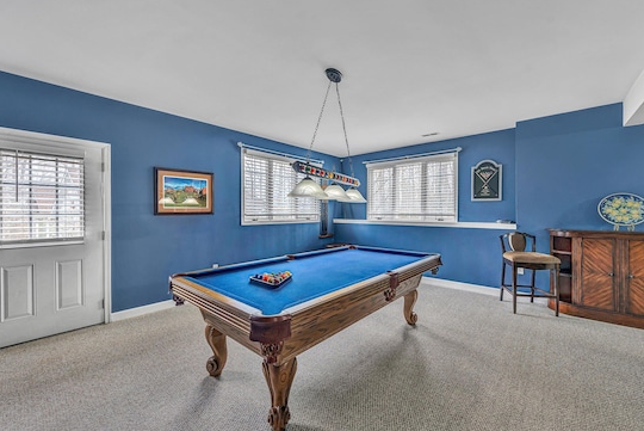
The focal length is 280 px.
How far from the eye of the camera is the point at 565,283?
11.7ft

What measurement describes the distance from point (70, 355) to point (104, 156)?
204 centimetres

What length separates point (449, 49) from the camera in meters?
2.20

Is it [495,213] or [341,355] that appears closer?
[341,355]

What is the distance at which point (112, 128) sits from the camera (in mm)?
3267

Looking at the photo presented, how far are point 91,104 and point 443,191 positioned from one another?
5.06 meters

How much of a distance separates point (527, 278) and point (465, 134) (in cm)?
242

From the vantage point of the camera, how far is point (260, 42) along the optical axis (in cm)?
215

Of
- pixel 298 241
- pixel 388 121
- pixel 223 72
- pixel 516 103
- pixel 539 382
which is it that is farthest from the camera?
pixel 298 241

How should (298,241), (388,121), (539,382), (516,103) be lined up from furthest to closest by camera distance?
(298,241)
(388,121)
(516,103)
(539,382)

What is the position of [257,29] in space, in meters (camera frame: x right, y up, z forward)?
(-0.46, 1.33, 2.00)

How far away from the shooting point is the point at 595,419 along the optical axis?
162cm

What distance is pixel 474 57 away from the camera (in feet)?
7.57

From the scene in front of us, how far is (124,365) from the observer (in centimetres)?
234

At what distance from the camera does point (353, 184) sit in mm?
3093

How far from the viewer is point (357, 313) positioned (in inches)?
78.9

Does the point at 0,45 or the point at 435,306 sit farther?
the point at 435,306

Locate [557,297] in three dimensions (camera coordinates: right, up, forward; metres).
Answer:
(2.87, -1.00, 3.25)

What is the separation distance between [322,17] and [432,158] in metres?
3.67

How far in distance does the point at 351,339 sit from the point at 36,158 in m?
3.61

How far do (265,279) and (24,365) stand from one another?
219cm

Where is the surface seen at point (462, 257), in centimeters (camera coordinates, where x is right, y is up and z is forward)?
(237, -71, 455)

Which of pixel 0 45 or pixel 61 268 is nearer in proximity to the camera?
pixel 0 45
